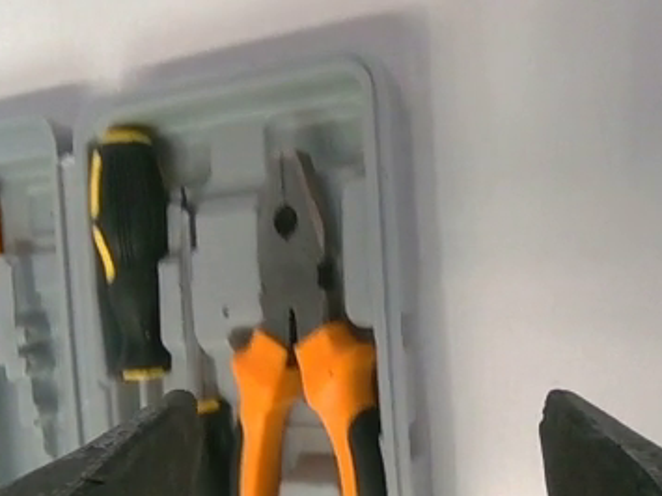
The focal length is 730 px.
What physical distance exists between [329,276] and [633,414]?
0.10 meters

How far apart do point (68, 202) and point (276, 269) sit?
91 millimetres

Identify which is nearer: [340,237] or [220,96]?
[340,237]

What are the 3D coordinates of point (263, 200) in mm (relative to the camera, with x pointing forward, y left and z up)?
(236, 21, 15)

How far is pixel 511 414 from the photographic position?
21.3 cm

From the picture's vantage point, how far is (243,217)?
23.8 centimetres

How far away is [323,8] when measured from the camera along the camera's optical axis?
0.808ft

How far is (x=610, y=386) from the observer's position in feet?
0.66

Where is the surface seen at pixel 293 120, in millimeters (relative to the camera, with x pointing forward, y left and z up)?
(237, 12, 40)

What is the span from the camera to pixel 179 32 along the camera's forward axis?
0.27 metres

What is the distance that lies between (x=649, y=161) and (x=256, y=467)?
0.15 metres

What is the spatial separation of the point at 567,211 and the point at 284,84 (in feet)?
0.31

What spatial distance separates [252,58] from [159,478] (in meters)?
0.17

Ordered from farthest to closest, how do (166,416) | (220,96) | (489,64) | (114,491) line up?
(220,96) > (489,64) > (166,416) > (114,491)

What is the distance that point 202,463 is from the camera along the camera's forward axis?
9.38 inches

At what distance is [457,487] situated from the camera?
0.722 feet

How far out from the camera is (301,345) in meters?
0.22

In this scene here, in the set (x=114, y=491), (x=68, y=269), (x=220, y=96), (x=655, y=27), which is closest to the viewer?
(x=114, y=491)

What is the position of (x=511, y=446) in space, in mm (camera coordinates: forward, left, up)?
(213, -55, -60)

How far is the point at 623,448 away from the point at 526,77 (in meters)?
0.14

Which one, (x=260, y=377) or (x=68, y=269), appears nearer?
(x=260, y=377)

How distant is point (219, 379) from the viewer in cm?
24.5
